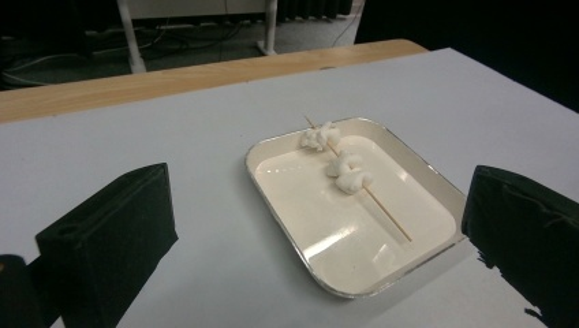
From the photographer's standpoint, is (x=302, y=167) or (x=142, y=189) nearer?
(x=142, y=189)

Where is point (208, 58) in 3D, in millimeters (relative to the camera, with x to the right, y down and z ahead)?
(-456, -596, 1658)

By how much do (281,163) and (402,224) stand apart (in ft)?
0.370

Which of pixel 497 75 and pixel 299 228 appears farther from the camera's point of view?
pixel 497 75

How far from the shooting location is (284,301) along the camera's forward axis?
18.4cm

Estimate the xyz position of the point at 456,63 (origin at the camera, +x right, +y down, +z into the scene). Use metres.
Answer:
(0.271, -0.164, 0.478)

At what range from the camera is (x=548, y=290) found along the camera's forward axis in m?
0.061

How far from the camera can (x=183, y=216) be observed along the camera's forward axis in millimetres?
218

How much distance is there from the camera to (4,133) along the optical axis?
258mm

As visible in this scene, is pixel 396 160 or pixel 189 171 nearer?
pixel 189 171

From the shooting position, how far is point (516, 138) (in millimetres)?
344

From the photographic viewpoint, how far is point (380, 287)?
183 mm

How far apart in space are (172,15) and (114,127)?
1.458 m

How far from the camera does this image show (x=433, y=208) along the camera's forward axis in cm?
24.9

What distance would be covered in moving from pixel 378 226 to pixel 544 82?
740 mm

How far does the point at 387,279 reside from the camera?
0.636 feet

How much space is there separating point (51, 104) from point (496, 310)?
1.475 feet

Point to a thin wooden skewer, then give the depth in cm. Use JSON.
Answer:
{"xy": [389, 216], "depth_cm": 23.1}
